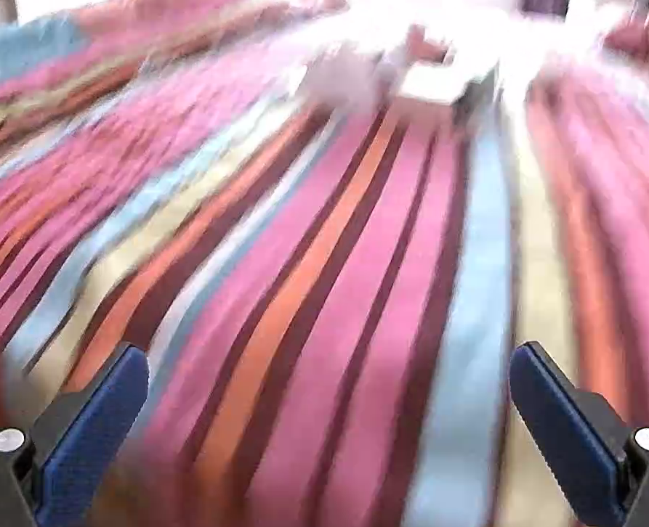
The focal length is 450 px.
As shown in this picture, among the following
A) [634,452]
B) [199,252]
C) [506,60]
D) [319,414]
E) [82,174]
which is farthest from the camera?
[506,60]

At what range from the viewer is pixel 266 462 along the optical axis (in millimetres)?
180

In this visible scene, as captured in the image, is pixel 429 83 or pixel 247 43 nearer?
pixel 429 83

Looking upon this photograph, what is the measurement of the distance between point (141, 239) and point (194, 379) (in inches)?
5.42

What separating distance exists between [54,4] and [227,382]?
2.505m

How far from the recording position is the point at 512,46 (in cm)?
84.0

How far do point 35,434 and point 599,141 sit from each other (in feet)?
1.718

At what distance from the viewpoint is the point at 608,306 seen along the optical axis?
0.224 m

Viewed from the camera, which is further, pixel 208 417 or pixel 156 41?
pixel 156 41

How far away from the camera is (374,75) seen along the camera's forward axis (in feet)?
1.546

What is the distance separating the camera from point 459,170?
365 millimetres

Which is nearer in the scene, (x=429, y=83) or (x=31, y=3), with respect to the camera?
(x=429, y=83)

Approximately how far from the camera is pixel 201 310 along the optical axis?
253 millimetres

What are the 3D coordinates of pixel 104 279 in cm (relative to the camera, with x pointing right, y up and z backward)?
(-15.0, -1.3, -28.0)

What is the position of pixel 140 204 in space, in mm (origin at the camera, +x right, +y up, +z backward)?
(-155, 48, -352)

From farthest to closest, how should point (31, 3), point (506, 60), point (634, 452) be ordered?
1. point (31, 3)
2. point (506, 60)
3. point (634, 452)

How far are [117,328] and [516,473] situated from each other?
0.226 meters

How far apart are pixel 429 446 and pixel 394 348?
5.6 cm

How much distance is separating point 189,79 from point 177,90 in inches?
2.56

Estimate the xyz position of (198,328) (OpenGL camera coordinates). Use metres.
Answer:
(-0.070, -0.037, -0.242)

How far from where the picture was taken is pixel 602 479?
2.49 inches

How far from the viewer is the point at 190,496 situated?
0.553 ft

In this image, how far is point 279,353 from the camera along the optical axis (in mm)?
226
